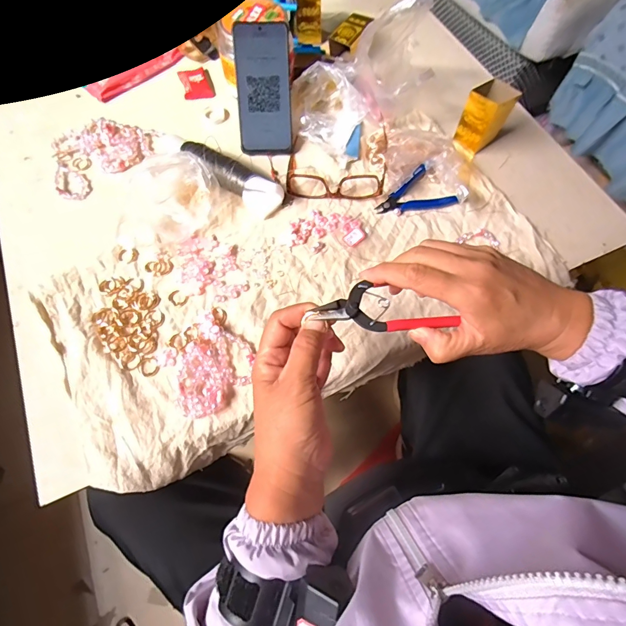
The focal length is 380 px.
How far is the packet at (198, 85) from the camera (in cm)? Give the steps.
Edges: (192, 69), (201, 99)
True size parallel to the image plane ≈ 5.0 cm
Size in the image = √((201 − 192)² + (99 − 69)²) = 31 px
Depth = focal length × true size ÷ size in the image = 380 × 5.0 ÷ 31 = 61.3 cm
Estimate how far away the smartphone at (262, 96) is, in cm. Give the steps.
Edges: (260, 22), (264, 155)
True size parallel to the image plane ≈ 18.7 cm
Size in the image = √((264 − 260)² + (155 − 22)²) = 133 px
Depth = focal length × true size ÷ size in the image = 380 × 18.7 ÷ 133 = 53.4 cm
